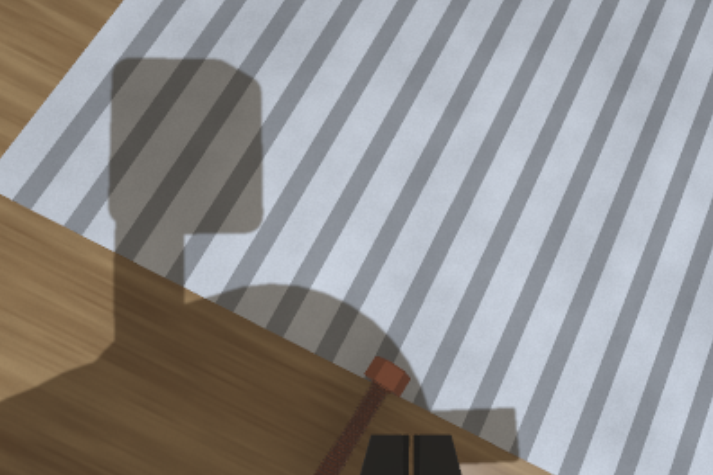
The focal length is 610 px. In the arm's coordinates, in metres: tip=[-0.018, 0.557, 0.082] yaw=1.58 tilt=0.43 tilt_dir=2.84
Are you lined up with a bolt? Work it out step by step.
Bolt: at (361, 420)
Spot straight below the gripper: (386, 437)
Error right in the image ≈ -0.010 m
Error up in the image ≈ 0.006 m
Image right, in the arm's axes = (cos(yaw), sin(yaw)) = (cos(1.58), sin(1.58)) = (-0.009, 1.000)
Image up, in the arm's axes = (-sin(yaw), cos(yaw)) = (-1.000, -0.009)
Move = error right × image right + error up × image up = -0.010 × (-0.009, 1.000) + 0.006 × (-1.000, -0.009) = (-0.006, -0.010) m
Target = tip + move = (-0.018, 0.557) + (-0.006, -0.010) = (-0.024, 0.547) m
Length of the move = √((-0.006)² + (-0.010)²) = 0.012 m
Lined up (within 0.02 m)? 0.012 < 0.02, so yes
